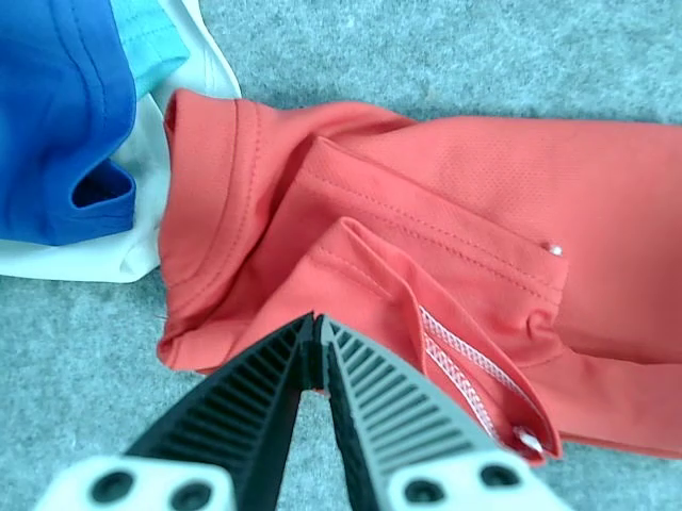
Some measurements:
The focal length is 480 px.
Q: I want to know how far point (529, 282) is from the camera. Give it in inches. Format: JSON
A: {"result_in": 6.9}
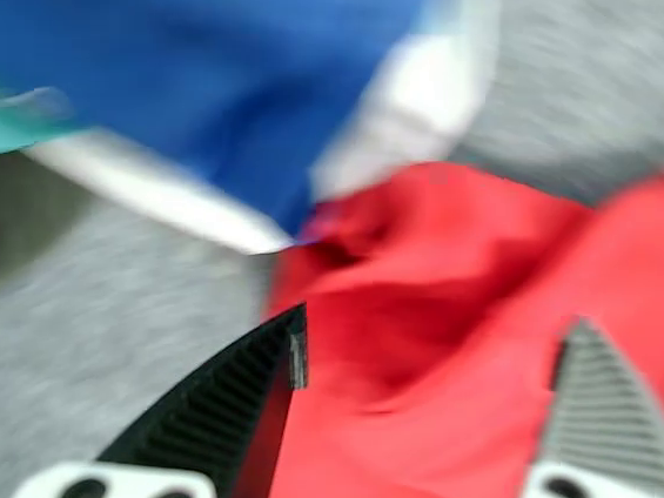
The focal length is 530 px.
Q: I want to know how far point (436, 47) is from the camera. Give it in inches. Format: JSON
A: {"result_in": 6.4}
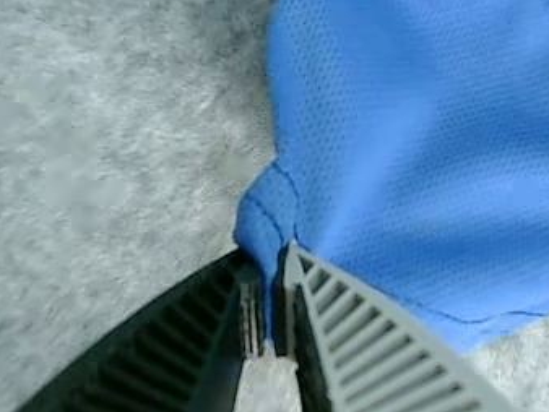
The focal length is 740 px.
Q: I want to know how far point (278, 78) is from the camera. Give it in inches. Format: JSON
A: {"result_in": 5.8}
